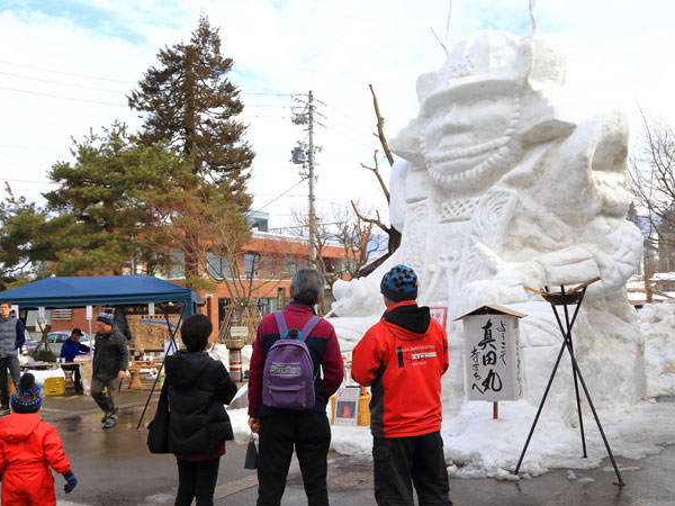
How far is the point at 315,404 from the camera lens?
12.0ft

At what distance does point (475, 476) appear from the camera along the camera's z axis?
5.23 m

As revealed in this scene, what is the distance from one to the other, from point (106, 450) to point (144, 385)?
23.0ft

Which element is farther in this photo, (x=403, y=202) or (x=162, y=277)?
(x=162, y=277)

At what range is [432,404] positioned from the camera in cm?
365

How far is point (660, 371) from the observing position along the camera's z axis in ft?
36.3

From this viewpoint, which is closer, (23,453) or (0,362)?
(23,453)

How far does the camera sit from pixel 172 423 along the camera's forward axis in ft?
12.7

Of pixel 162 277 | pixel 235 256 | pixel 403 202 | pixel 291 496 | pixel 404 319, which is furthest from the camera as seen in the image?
pixel 162 277

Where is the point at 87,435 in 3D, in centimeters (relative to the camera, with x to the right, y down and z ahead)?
(-296, 216, 797)

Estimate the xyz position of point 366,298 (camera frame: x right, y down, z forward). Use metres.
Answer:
(0.36, 0.57, 8.52)

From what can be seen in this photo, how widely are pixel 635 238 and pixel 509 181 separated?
1508 mm

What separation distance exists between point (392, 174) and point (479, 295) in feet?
10.4

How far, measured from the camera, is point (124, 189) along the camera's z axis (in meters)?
22.8

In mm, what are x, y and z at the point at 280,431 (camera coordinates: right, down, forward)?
(-307, 961, 3661)

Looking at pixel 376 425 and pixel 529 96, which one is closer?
pixel 376 425

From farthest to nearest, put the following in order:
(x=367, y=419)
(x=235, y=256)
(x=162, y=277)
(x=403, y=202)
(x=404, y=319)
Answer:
(x=162, y=277) > (x=235, y=256) > (x=403, y=202) > (x=367, y=419) > (x=404, y=319)

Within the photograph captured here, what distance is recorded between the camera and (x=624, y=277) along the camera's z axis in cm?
755

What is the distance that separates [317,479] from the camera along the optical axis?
362cm

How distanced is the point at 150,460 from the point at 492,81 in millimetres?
5448

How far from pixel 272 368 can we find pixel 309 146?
25.4 m

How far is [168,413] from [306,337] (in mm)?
976

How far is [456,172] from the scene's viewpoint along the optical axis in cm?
808
